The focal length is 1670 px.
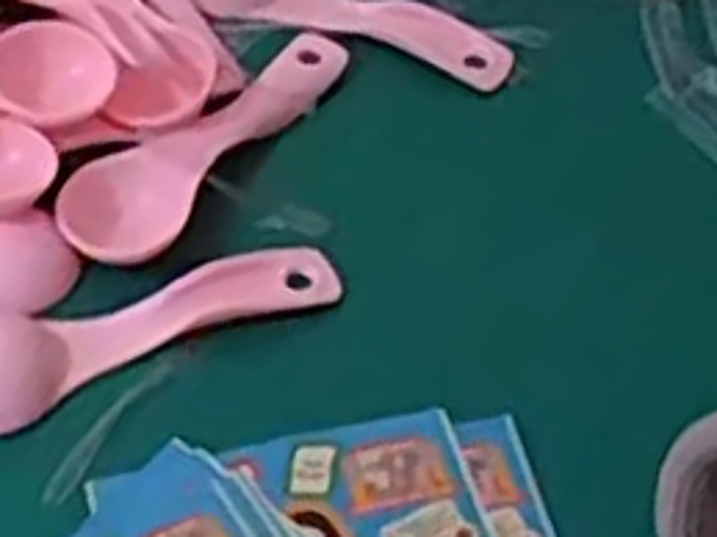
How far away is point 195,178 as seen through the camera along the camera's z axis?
447 mm

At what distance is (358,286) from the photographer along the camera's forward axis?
17.78 inches

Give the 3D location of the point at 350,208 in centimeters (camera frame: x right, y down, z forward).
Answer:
(-0.2, -1.7, 46.4)

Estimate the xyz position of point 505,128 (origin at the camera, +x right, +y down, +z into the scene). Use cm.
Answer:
(4.2, -4.1, 48.7)

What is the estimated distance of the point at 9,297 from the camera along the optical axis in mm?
438

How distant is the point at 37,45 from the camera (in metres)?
0.469

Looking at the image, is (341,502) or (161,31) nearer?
(341,502)

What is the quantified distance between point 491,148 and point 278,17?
0.085 m

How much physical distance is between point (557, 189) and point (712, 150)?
4.6 centimetres

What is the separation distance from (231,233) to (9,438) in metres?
0.086

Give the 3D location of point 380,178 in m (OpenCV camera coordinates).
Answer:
(0.006, -0.025, 0.471)

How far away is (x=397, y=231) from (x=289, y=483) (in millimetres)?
87

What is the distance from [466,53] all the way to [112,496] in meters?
0.179

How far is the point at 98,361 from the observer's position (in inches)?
16.92

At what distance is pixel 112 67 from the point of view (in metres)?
0.457

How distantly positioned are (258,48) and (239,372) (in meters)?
0.126

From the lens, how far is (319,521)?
404 millimetres

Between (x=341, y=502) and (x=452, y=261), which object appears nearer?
(x=341, y=502)

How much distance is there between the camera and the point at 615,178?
0.477 metres

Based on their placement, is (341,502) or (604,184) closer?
(341,502)

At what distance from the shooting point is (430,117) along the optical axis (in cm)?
49.1
